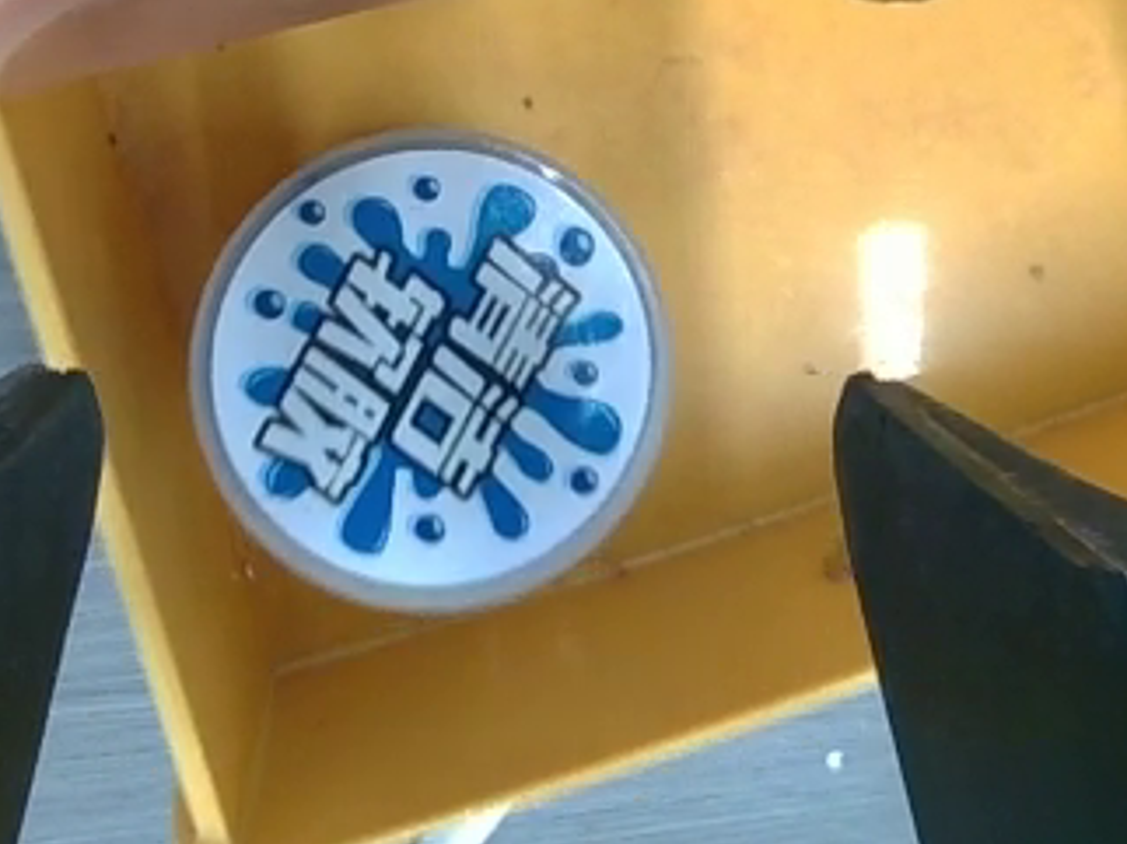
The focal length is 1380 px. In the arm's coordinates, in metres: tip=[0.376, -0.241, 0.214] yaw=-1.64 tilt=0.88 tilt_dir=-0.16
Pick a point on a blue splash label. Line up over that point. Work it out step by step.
Blue splash label: at (428, 323)
Spot straight below the gripper: (441, 379)
Offset right in the picture ≈ -0.001 m
Offset up in the picture ≈ 0.007 m
Picture right, in the arm's axes = (cos(yaw), sin(yaw)) = (cos(-1.64), sin(-1.64)) = (-0.069, -0.998)
Picture up, in the arm's axes = (-sin(yaw), cos(yaw)) = (0.998, -0.069)
Move = offset right × picture right + offset up × picture up = -0.001 × (-0.069, -0.998) + 0.007 × (0.998, -0.069) = (0.007, 0.001) m
Goal = tip + move = (0.376, -0.241) + (0.007, 0.001) = (0.383, -0.240) m
Distance to move = √(0.007² + 0.001²) = 0.007 m
Lined up already (within 0.02 m)? 0.007 < 0.02, so yes
